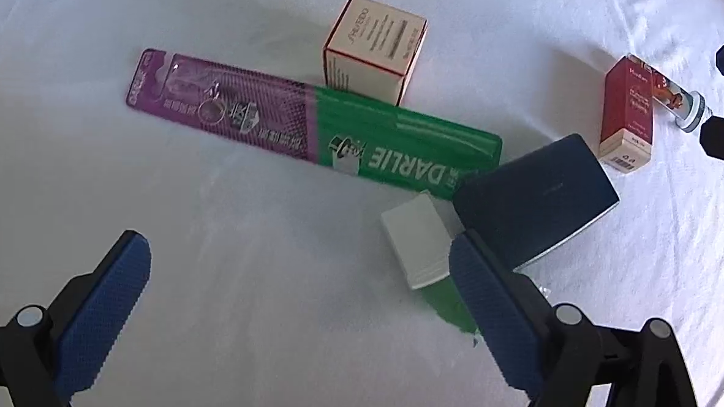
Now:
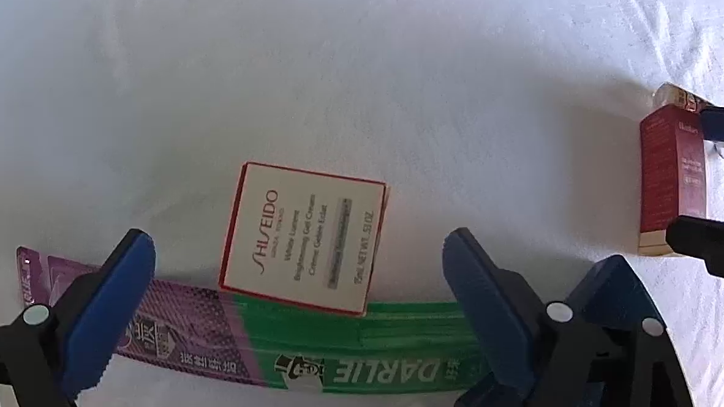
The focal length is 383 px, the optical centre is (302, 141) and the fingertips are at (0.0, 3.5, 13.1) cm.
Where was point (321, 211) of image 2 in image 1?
[390, 22]
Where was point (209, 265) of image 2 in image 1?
[299, 69]
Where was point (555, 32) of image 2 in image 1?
[550, 6]
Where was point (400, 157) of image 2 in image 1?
[434, 41]
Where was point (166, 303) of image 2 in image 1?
[263, 88]
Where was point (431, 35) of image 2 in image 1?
out of view
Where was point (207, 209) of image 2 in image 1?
[307, 39]
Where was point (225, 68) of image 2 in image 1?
out of view
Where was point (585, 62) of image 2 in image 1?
[569, 29]
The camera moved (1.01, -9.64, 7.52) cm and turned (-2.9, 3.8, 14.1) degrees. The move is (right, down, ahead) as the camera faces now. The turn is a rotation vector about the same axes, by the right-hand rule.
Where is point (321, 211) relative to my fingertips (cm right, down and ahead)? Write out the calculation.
Match in image 1: (390, 22)
Lens distortion: small
With the camera's turn undone = (390, 22) rotated by (2.9, -3.8, -14.1) degrees = (331, -13)
Parallax in y = -13 - 211 = -224 px
Pixels from centre = -13 - 141 = -154 px
Depth = (focal length · move down - pixels from centre · move ahead) / parallax = (383 · (-9.64) - (-154) · 7.52) / (-224) = (-3692.12 - (-1158.08)) / (-224) = -2534.04 / (-224) = 11.3 cm
Right of the camera = (x - centre x) · depth / focal length = (321 - 302) · 11.3 / 383 = 0.6 cm
Down from the camera = (y - centre y) · depth / focal length = (211 - 141) · 11.3 / 383 = 2.1 cm
Offset = (right, down, depth) - fingertips = (0.6, 2.1, 11.3) - (0.0, 3.5, 13.1) = (0.6, -1.4, -1.8) cm
Would closing now pinch that exact spot? no
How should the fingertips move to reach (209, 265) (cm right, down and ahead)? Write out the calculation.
Match in image 1: (299, 69)
Lens distortion: small
With the camera's turn undone = (299, 69) rotated by (2.9, -3.8, -14.1) degrees = (253, 55)
Parallax in y = 55 - 265 = -210 px
Pixels from centre = 55 - 141 = -86 px
Depth = (focal length · move down - pixels from centre · move ahead) / parallax = (383 · (-9.64) - (-86) · 7.52) / (-210) = (-3692.12 - (-646.72)) / (-210) = -3045.4 / (-210) = 14.5 cm
Right of the camera ≈ -3.7 cm
Down from the camera ≈ 5.0 cm
Offset = (right, down, depth) - fingertips = (-3.7, 5.0, 14.5) - (0.0, 3.5, 13.1) = (-3.7, 1.5, 1.4) cm
Would closing now pinch that exact spot? no
